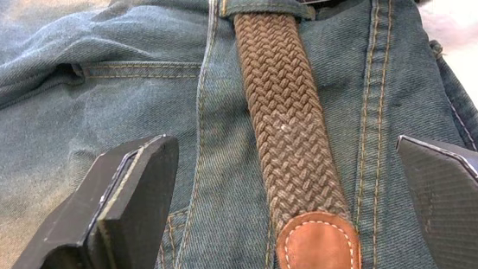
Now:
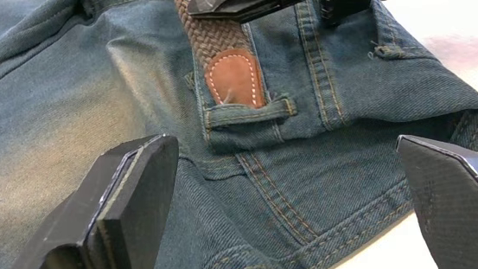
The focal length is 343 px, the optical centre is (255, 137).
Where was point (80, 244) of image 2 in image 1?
on the gripper
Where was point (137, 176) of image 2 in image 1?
on the gripper
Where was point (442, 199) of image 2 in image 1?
on the gripper
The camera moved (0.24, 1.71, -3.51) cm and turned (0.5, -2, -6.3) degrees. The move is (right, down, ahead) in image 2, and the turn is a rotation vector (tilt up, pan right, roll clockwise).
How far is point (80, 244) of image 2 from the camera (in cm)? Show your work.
Match in image 1: it moves with the camera, so can't triangulate
Estimated depth ≈ 5.8 cm
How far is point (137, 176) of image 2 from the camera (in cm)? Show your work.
Match in image 1: it moves with the camera, so can't triangulate
Estimated depth ≈ 7.1 cm
